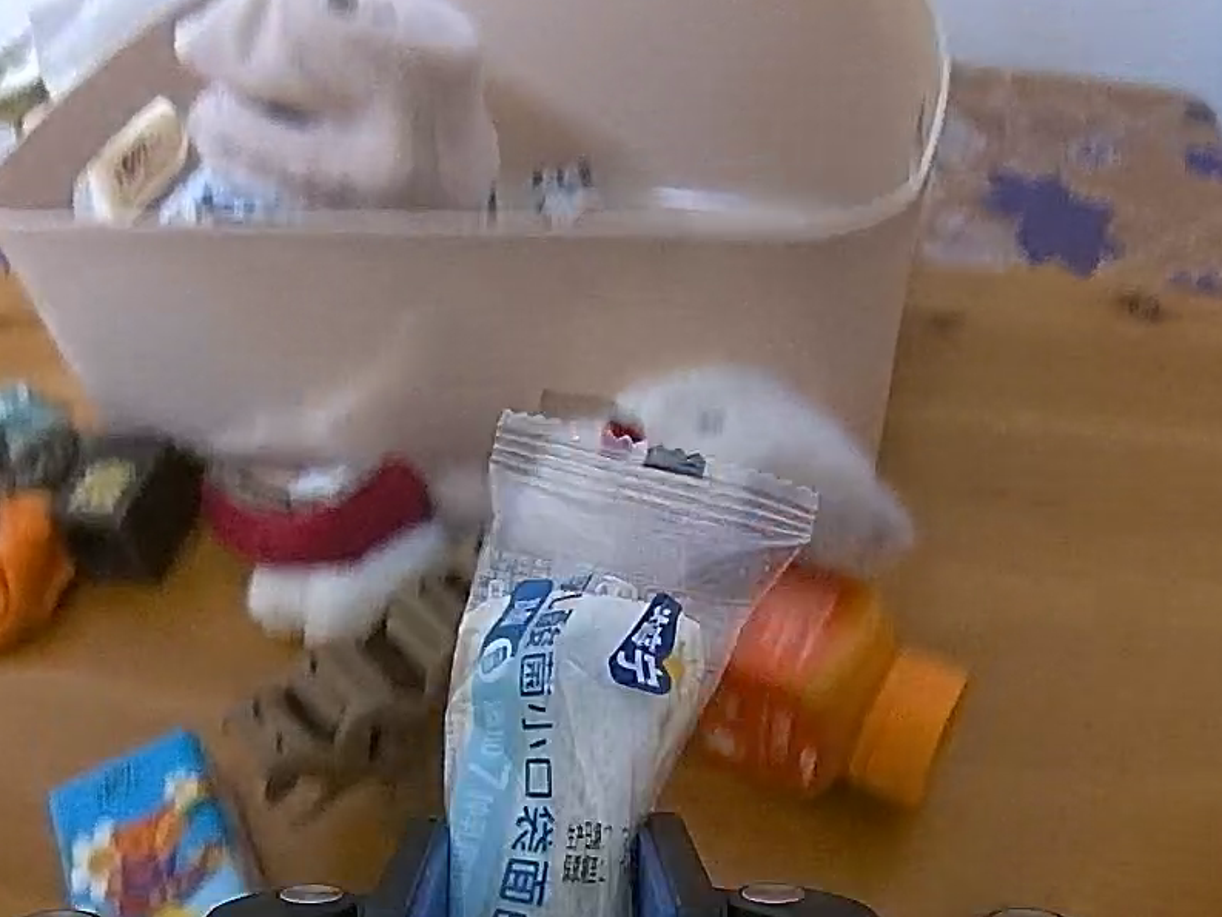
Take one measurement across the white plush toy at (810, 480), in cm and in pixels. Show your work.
True span: about 7.1 cm
Opposite edges: (668, 374), (905, 551)
Apparent span = sqrt((905 - 668)^2 + (551 - 374)^2) = 296 px
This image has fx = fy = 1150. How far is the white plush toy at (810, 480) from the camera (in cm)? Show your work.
Depth = focal length * true span / apparent span = 1150 * 7.1 / 296 = 27.6 cm
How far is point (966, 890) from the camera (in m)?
0.261
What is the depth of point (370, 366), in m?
0.303
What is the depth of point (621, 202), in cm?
44.3
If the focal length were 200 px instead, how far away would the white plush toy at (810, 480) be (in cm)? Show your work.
Depth = focal length * true span / apparent span = 200 * 7.1 / 296 = 4.8 cm
